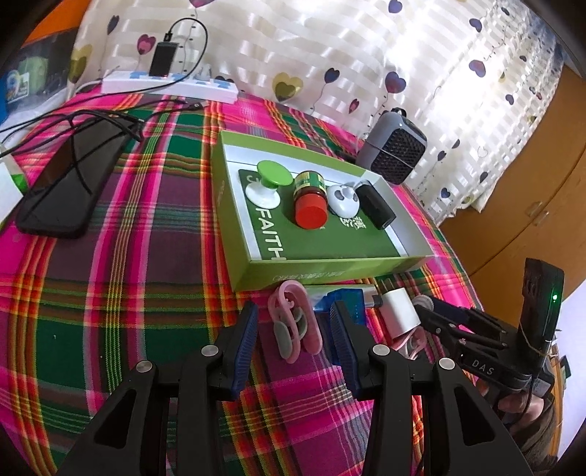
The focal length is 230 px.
Using depth, how far is point [295, 271] from point [391, 73], in centimeters? Digits only. Answer: 61.3
Using depth, how far is point [355, 359] from point [233, 428], in centimeters? Digits only. Answer: 7.6
Using depth, how far is point [410, 94] from point [309, 371], in centimeters? Digits only. Answer: 66.6
Would point [410, 94] be more than 110 centimeters from the camera in this shot? Answer yes or no. Answer: No.
